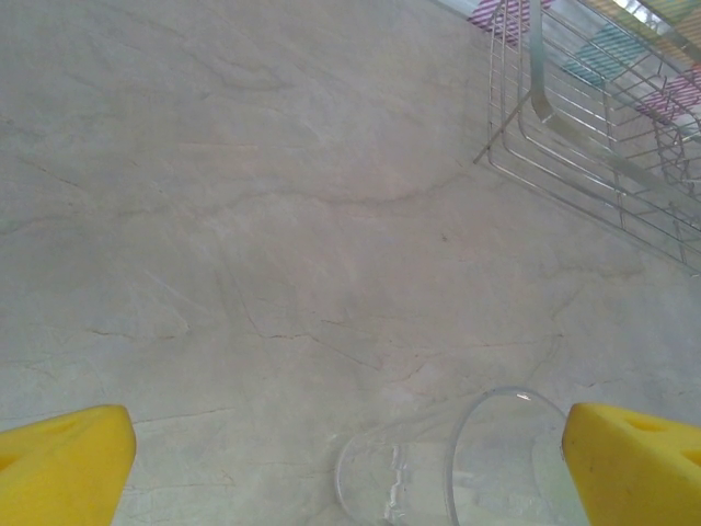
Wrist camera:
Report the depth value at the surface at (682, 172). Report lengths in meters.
approx. 0.675m
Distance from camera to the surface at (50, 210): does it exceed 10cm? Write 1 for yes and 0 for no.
1
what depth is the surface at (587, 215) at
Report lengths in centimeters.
approx. 51.7cm
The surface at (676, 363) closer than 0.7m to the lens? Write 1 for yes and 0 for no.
1
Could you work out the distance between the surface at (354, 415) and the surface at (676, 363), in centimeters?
approx. 40.8cm
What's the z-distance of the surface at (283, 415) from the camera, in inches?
approx. 11.1in
